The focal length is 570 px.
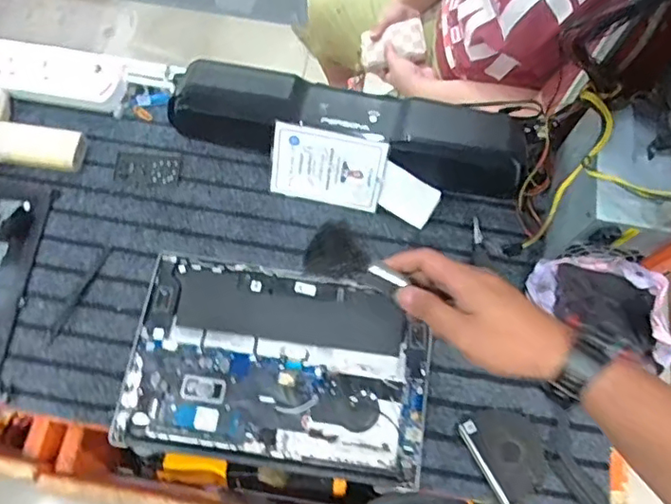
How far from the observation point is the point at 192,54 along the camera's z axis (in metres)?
1.608

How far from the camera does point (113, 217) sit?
700mm

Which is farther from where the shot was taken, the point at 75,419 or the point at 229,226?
the point at 229,226

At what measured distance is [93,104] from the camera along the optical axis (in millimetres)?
725

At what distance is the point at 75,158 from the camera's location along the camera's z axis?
2.309 feet

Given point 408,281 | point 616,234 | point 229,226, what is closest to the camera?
point 408,281

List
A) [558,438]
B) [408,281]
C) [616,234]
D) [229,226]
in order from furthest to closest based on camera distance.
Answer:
[229,226]
[558,438]
[616,234]
[408,281]

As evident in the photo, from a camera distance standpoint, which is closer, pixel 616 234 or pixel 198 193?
pixel 616 234

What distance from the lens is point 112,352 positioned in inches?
25.39

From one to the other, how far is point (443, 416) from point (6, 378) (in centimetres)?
48.4

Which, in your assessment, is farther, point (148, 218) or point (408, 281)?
point (148, 218)

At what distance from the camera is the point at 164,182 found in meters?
0.713

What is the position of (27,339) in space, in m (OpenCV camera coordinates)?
(-0.348, 0.099, 0.646)

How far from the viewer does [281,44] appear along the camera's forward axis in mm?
1593

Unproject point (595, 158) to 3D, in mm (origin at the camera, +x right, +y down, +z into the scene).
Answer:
(255, -91, 562)

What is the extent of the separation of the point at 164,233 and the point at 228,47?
3.550 feet

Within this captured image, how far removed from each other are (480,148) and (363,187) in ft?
0.462

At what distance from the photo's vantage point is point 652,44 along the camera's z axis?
0.527 m

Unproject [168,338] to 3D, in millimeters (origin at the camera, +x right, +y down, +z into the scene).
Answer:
(-186, 96, 636)

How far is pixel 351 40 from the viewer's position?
1.153 m

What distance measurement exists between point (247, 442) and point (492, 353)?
1.017 feet

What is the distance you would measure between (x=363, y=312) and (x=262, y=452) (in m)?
0.186

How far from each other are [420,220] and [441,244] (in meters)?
0.040
